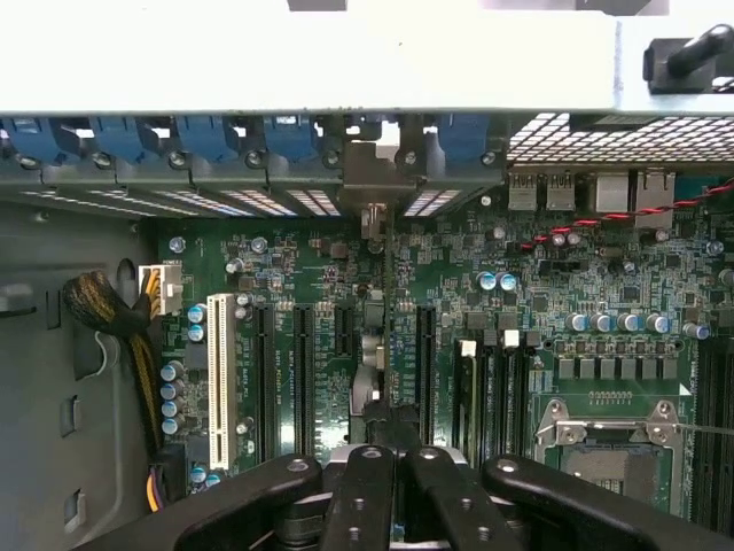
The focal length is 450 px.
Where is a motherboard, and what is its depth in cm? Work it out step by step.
Position in the image: (548, 349)
Endpoints: (163, 339), (699, 361)
Apparent size = sqrt((699 - 163)^2 + (361 - 339)^2) = 536 px
Physical size ≈ 27.4 cm
Distance = focal length * physical size / apparent size = 450 * 27.4 / 536 = 23.0 cm
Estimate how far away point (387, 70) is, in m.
0.076
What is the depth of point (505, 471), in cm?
9.9
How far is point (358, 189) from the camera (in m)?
0.123
